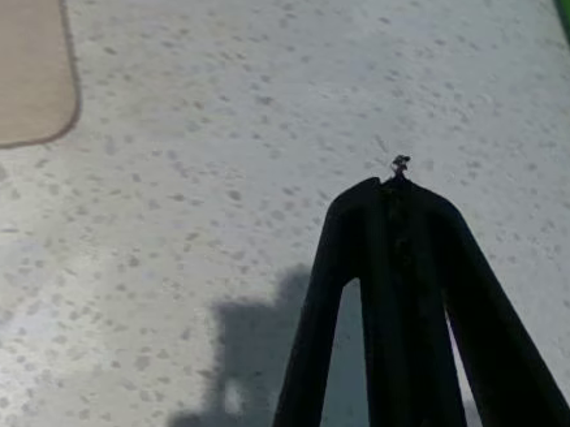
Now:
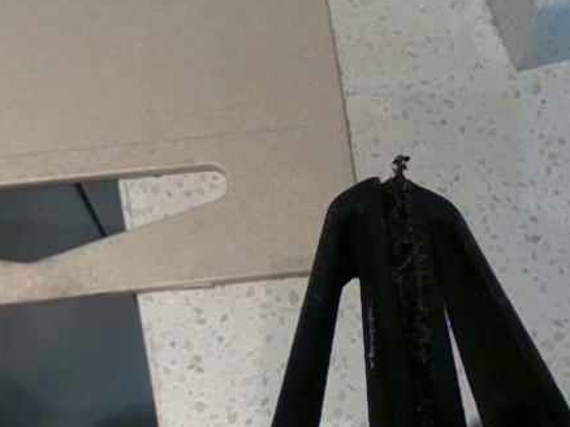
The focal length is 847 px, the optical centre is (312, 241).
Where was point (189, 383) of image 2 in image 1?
out of view
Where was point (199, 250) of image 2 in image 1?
out of view
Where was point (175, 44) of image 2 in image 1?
out of view
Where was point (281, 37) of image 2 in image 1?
out of view
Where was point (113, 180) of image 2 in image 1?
out of view
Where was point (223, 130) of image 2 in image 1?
out of view
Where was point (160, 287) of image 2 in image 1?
out of view
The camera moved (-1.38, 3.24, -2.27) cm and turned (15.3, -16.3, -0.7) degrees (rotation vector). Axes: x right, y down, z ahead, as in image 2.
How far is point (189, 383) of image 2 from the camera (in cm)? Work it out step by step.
Same point in image 1: out of view, so can't triangulate
Depth ≈ 29.4 cm
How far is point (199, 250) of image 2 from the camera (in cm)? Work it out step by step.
Same point in image 1: out of view, so can't triangulate
Depth ≈ 31.0 cm
